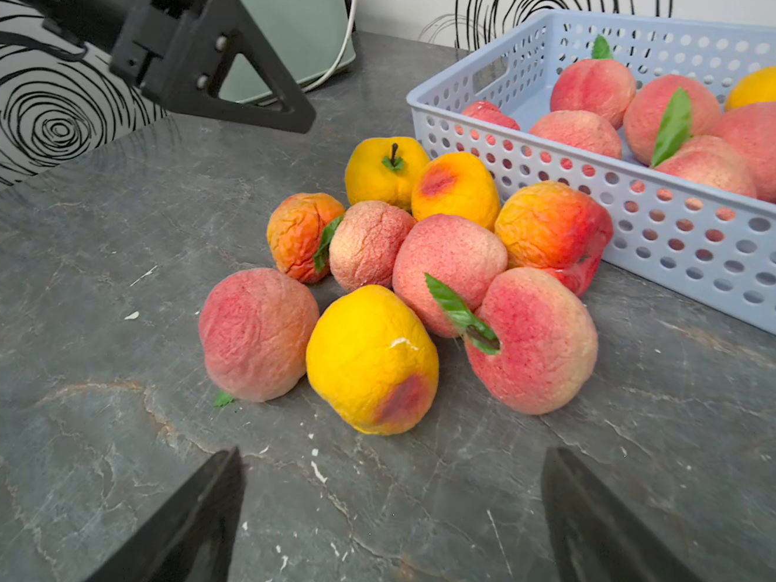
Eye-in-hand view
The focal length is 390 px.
Operator: how far to the orange peach seen at <553, 228> from the fingertips
I need it in centimetres.
Robot: 17.5
